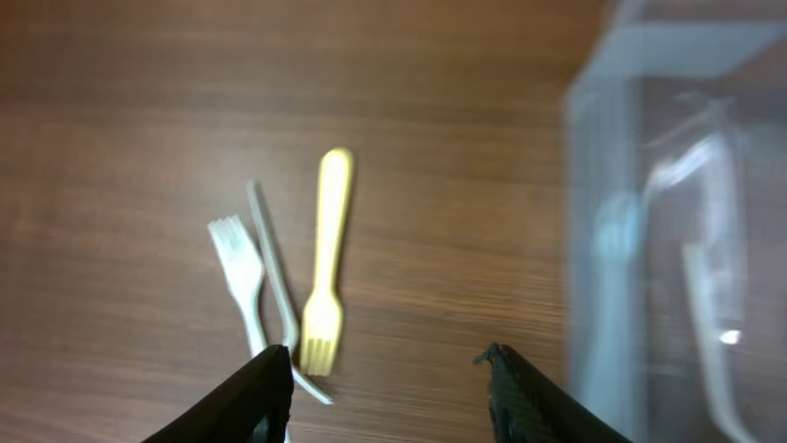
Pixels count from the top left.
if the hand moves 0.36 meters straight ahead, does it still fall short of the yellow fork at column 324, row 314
No.
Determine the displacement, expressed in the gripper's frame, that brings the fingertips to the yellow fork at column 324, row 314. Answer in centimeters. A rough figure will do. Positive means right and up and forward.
(-5, -11, 16)
